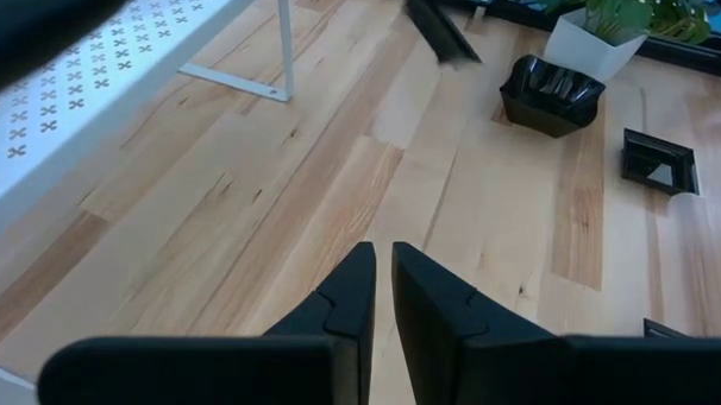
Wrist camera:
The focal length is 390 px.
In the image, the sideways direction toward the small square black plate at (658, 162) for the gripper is right.
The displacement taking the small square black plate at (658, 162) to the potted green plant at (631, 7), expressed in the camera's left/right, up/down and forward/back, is 0.04m left, 0.14m up and 0.01m back.
